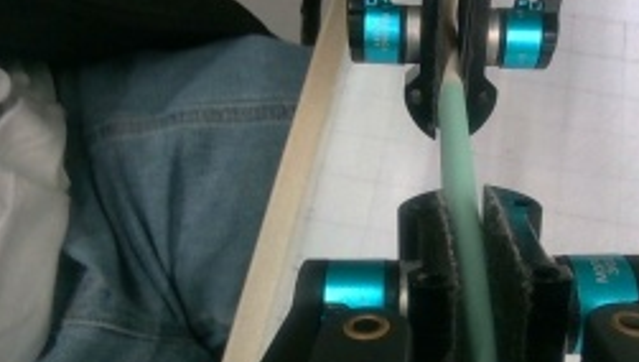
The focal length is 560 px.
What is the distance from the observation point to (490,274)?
0.08 metres

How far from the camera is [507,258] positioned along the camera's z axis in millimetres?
76

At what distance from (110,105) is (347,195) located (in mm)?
172

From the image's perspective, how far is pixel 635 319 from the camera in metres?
0.06

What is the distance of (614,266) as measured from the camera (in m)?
0.07

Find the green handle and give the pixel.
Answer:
[456, 154]

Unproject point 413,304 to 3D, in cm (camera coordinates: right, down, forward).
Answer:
(1.2, 1.6, 7.1)

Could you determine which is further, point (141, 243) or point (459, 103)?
point (141, 243)

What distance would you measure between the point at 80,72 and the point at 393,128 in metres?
0.21

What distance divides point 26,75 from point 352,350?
1.043 ft

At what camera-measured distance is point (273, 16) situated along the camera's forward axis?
112.9 cm

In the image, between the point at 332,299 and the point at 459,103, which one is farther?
the point at 459,103

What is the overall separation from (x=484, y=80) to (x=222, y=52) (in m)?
0.24

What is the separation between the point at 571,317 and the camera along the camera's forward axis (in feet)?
0.23

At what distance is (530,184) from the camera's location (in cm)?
20.9

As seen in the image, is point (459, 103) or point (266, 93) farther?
point (266, 93)

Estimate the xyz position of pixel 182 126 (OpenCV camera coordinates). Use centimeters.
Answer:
(-7.2, -2.9, 31.6)

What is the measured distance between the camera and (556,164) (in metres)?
0.21
